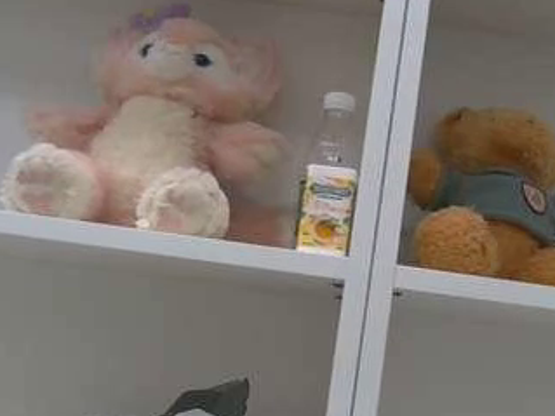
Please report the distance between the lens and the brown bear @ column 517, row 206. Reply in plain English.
The distance from the camera to the brown bear @ column 517, row 206 is 63.7 centimeters.
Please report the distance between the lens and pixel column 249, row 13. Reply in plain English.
The distance from the camera to pixel column 249, row 13 is 84.2 centimeters.
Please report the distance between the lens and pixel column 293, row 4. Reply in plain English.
The distance from the camera to pixel column 293, row 4 is 83.3 centimeters.
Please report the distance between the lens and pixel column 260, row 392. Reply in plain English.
The distance from the camera to pixel column 260, row 392 is 75.5 centimeters.
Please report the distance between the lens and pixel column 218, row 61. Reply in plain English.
The distance from the camera to pixel column 218, row 61 is 72.6 centimeters.
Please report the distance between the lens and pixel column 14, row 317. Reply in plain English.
The distance from the camera to pixel column 14, row 317 is 79.8 centimeters.
